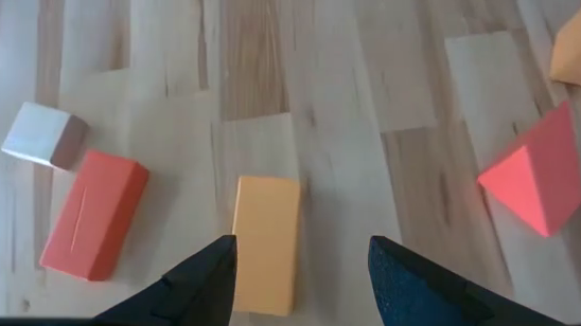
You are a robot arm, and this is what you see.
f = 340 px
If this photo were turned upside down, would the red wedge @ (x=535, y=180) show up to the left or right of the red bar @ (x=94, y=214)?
Left.

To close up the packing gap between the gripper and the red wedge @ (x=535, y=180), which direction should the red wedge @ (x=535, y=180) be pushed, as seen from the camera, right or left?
Left.

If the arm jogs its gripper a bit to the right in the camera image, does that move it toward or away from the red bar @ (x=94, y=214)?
Away from.

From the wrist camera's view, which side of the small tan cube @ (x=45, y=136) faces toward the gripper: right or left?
Right.

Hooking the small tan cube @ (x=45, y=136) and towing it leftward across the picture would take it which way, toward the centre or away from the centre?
Away from the centre.

